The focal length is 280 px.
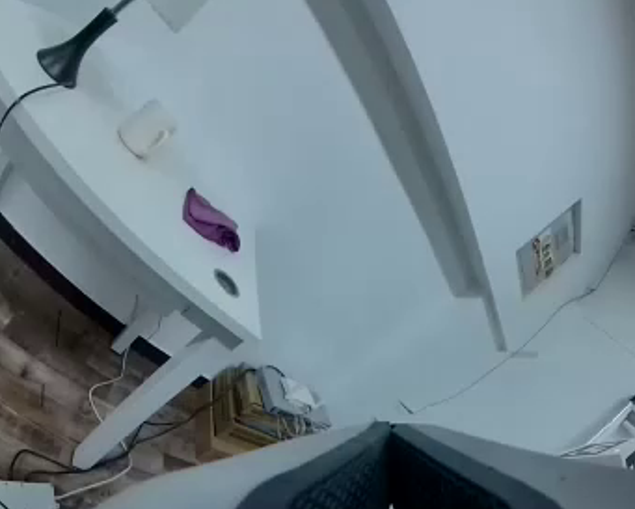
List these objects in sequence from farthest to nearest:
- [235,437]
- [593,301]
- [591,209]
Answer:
1. [593,301]
2. [591,209]
3. [235,437]

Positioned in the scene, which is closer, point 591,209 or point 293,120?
point 293,120

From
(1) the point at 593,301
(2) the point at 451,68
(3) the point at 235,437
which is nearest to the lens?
(2) the point at 451,68

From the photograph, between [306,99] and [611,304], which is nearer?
[306,99]

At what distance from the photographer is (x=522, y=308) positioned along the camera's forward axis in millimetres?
1362

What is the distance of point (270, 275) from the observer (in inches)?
42.76

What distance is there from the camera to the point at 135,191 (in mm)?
435

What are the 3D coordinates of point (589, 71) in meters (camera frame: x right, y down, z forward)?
(1.184, -0.914, 0.819)

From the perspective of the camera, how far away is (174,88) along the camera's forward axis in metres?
0.78

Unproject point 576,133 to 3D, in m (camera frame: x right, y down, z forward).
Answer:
(1.172, -0.623, 0.942)

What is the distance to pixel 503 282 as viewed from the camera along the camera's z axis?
3.973ft

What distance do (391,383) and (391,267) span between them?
2.504 ft

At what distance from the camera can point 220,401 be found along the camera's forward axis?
1.09 metres

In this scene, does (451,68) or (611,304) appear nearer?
(451,68)

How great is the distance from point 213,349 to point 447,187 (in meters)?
0.98

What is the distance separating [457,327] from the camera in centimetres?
145.2

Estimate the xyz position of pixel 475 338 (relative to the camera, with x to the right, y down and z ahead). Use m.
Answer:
(0.983, 0.524, 1.534)

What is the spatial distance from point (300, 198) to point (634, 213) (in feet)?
7.92

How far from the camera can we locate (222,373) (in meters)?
1.21

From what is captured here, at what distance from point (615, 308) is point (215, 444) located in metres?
2.50

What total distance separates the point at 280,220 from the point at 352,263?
34.0 centimetres

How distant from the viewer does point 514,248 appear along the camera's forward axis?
1140mm

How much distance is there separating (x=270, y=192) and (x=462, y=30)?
2.697 ft
